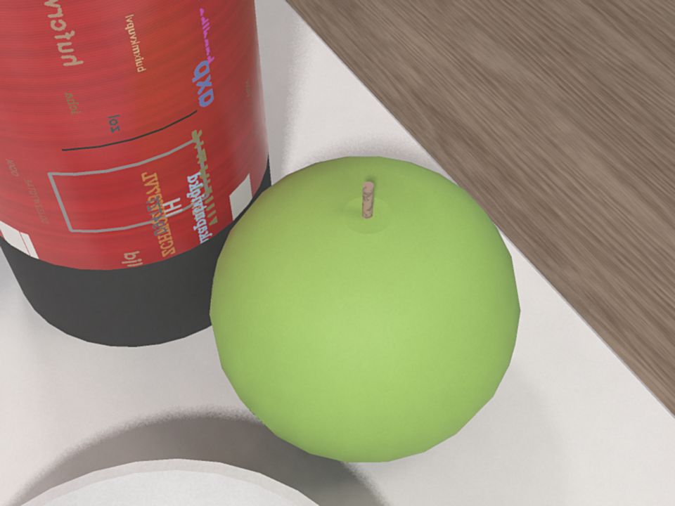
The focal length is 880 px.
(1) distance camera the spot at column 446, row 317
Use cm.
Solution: 20.0 centimeters
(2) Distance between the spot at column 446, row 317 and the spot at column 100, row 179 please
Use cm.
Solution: 9.0 centimeters
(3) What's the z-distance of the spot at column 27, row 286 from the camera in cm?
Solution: 26.7 centimeters
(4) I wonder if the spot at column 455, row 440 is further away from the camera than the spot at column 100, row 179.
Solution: yes
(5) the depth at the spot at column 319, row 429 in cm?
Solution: 20.8 centimeters
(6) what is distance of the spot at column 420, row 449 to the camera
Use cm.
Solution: 22.0 centimeters
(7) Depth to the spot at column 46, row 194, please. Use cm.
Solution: 21.8 centimeters
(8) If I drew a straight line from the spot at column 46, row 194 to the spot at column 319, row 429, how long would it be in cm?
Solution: 8.9 centimeters
